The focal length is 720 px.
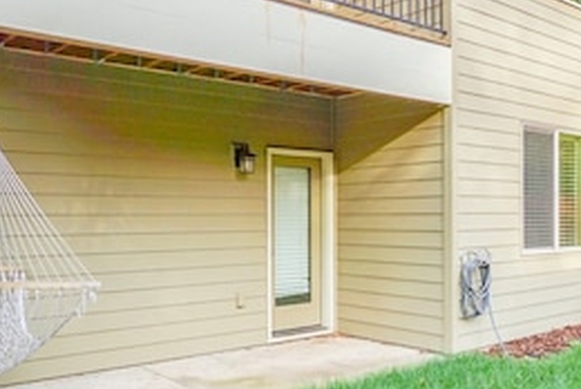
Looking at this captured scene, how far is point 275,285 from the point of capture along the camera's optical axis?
282 inches

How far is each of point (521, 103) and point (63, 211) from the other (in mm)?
4360

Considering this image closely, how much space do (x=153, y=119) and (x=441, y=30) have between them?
2659mm

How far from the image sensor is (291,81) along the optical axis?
602 centimetres

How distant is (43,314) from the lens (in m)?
5.89

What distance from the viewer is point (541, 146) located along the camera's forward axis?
24.4ft

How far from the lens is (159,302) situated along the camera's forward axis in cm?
643

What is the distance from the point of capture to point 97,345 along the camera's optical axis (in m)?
6.13

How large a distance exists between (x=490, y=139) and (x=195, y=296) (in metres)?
3.08

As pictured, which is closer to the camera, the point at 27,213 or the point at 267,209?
the point at 27,213

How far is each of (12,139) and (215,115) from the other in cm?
169

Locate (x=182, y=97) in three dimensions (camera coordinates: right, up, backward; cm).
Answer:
(-90, 85, -656)

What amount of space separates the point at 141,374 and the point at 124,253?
98 centimetres

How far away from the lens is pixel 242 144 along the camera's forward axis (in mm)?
6885

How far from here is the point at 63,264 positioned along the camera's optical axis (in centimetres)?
595

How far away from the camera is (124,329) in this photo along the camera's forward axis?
246 inches

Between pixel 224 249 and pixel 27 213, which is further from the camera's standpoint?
pixel 224 249

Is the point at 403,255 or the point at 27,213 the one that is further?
the point at 403,255

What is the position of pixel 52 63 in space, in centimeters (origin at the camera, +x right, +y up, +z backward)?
(-177, 100, -596)

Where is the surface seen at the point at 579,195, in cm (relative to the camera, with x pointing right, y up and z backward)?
(331, -1, -788)

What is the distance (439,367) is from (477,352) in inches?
37.9
